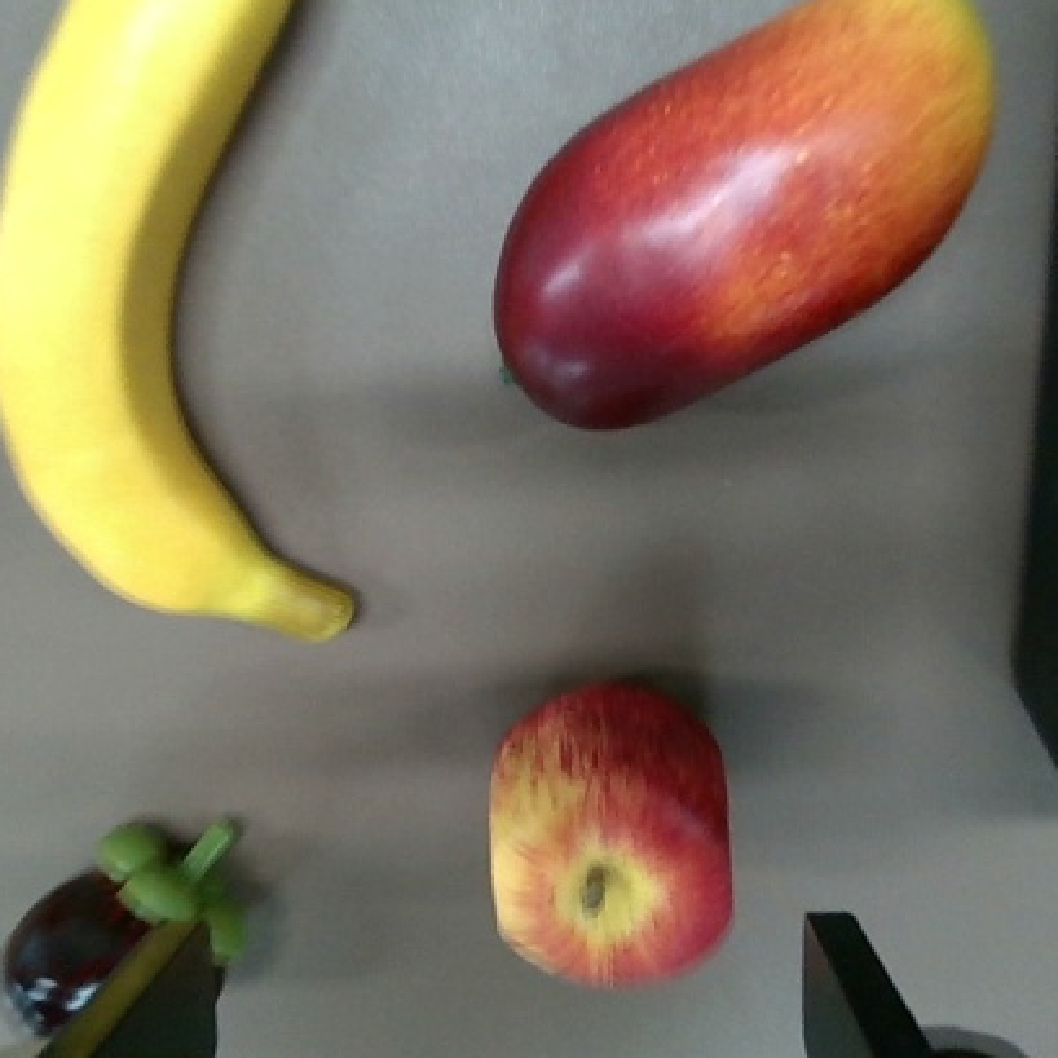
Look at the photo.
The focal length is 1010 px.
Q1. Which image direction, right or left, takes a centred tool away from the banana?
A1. right

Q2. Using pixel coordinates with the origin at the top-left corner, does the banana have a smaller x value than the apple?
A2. yes

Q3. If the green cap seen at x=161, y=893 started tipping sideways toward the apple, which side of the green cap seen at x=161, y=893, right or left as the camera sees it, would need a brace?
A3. right

